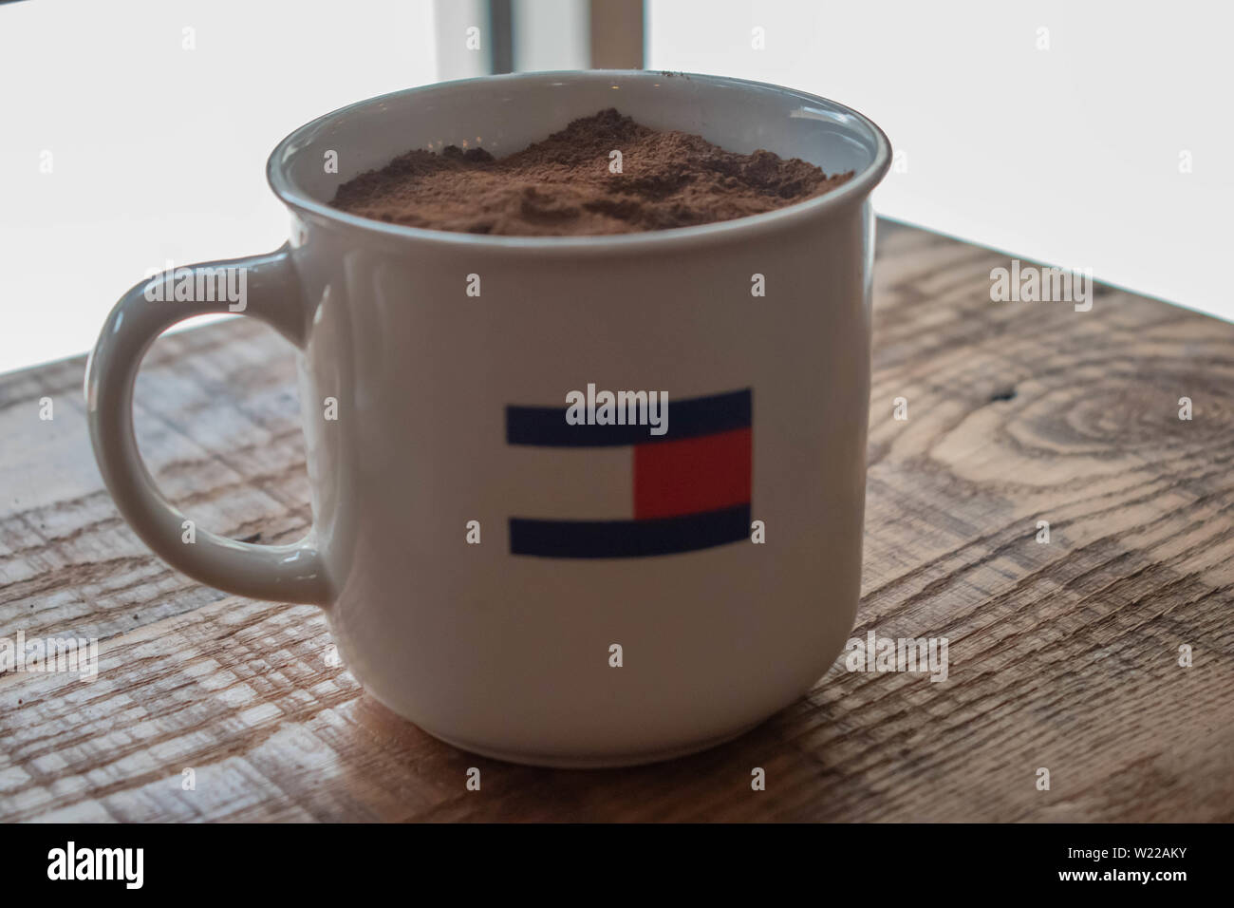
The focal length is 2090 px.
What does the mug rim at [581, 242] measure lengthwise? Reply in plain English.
In real life, the mug rim at [581, 242] is about 90 mm long.
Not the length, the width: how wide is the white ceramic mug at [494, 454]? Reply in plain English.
The real width of the white ceramic mug at [494, 454] is roughly 118 mm.
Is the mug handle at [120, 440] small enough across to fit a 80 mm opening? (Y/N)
Y
